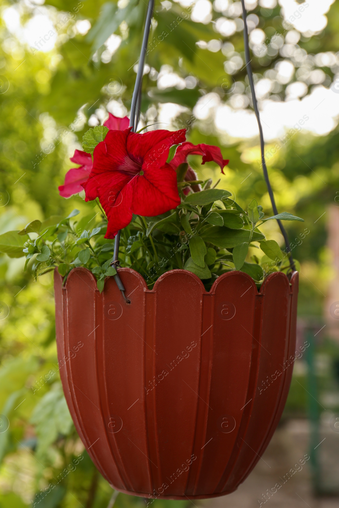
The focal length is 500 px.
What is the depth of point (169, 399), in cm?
41.4
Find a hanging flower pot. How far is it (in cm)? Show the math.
Pixel: (176, 375)
Edges: (60, 375), (290, 375)
Span in the image = 290 − 60 = 230 px
Physical span ≈ 19.3 cm
Depth = focal length × physical span ÷ span in the image = 500 × 19.3 ÷ 230 = 42.0 cm
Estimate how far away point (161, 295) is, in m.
0.40
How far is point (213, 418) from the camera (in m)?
0.42
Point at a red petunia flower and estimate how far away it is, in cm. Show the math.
Pixel: (134, 176)
Edges: (105, 237), (161, 130)
Span in the image = √((161 − 105)² + (237 − 130)²) = 121 px
Physical span ≈ 9.6 cm
Depth = focal length × physical span ÷ span in the image = 500 × 9.6 ÷ 121 = 39.7 cm
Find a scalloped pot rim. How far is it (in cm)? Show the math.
Pixel: (190, 275)
Edges: (54, 271), (292, 281)
Span in the image = √((292 − 54)² + (281 − 271)²) = 238 px
Physical span ≈ 19.2 cm
Depth = focal length × physical span ÷ span in the image = 500 × 19.2 ÷ 238 = 40.3 cm
